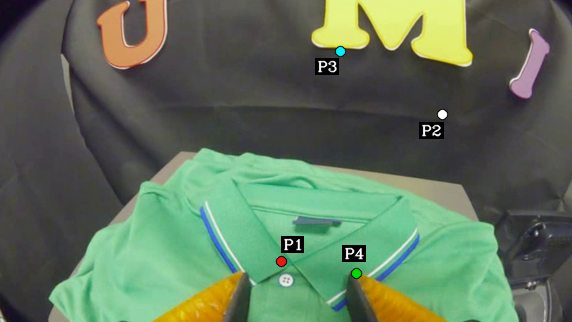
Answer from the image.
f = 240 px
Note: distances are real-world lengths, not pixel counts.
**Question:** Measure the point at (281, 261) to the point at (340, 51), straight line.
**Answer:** About 18.4 in.

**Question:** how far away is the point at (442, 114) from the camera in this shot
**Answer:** About 18.9 in.

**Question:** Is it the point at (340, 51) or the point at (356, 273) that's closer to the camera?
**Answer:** The point at (356, 273).

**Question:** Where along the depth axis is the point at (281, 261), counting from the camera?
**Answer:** About 5.5 in.

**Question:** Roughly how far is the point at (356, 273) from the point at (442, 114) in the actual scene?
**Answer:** About 21.4 in.

